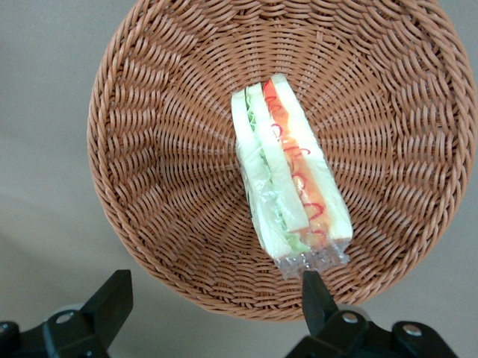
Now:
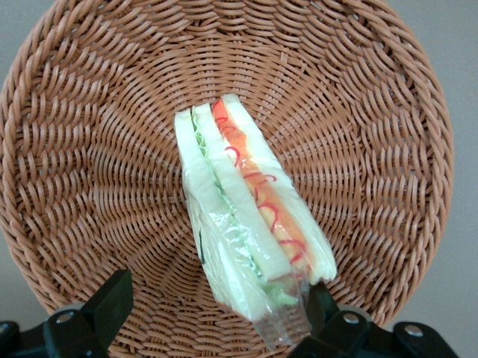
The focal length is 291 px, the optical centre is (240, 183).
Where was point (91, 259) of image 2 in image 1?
[163, 221]
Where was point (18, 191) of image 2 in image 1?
[108, 165]
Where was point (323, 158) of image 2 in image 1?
[357, 123]
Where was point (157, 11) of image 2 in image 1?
[210, 6]
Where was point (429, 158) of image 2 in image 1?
[454, 114]
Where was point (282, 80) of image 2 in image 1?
[319, 56]
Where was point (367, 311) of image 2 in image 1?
[402, 252]
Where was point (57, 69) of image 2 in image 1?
[133, 63]
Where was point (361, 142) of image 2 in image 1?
[391, 106]
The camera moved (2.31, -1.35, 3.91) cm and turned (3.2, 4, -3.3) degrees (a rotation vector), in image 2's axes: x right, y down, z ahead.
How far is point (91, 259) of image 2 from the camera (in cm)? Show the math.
Match in image 1: (163, 221)
Lens distortion: small
Without the rotation = (163, 221) rotated by (-3.2, -4, 3.3) degrees = (137, 233)
Shift in x = 137 − 91 = 46 px
Pixels from centre = 137 − 240 = -103 px
Depth = (focal length × move right − pixels from centre × move ahead) / shift = (291 × 2.31 − (-103) × 3.91) / 46 = (672.21 − (-402.73)) / 46 = 1074.94 / 46 = 23.4 cm
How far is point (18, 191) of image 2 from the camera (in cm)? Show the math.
Match in image 1: (108, 165)
Lens distortion: small
Without the rotation = (108, 165) rotated by (-3.2, -4, 3.3) degrees = (84, 173)
Shift in x = 84 − 18 = 66 px
Pixels from centre = 84 − 240 = -156 px
Depth = (focal length × move right − pixels from centre × move ahead) / shift = (291 × 2.31 − (-156) × 3.91) / 66 = (672.21 − (-609.96)) / 66 = 1282.17 / 66 = 19.4 cm
